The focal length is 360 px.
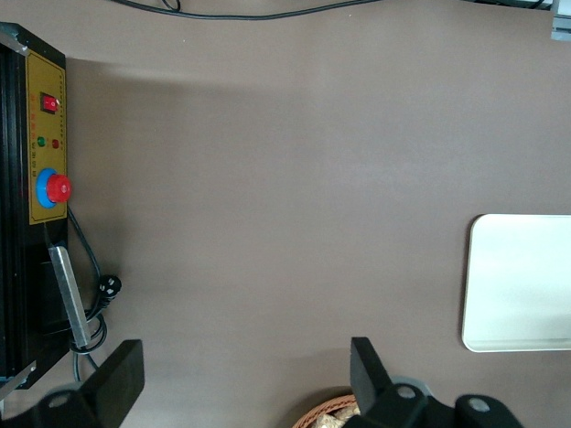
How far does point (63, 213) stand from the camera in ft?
1.74

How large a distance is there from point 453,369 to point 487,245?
24.2cm

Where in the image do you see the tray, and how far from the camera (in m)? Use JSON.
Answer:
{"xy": [529, 278], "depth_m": 0.649}

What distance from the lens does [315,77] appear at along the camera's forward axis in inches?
22.78

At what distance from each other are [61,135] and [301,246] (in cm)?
40.2

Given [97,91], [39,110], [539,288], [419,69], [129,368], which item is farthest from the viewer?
[539,288]

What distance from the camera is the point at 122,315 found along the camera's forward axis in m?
0.59

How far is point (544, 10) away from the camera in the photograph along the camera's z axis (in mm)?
610

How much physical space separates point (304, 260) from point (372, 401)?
50.7 centimetres

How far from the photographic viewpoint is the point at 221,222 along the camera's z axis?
59.0cm

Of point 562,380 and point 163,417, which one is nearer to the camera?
point 163,417

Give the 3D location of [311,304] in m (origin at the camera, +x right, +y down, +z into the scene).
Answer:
(0.046, 0.158, 0.620)

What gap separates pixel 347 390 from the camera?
2.118 ft

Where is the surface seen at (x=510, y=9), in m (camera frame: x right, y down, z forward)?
(0.384, -0.350, 0.604)

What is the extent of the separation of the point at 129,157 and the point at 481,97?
1.967 feet

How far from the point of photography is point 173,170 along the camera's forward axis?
1.880ft

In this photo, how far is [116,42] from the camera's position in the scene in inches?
21.49

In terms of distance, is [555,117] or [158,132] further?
[555,117]
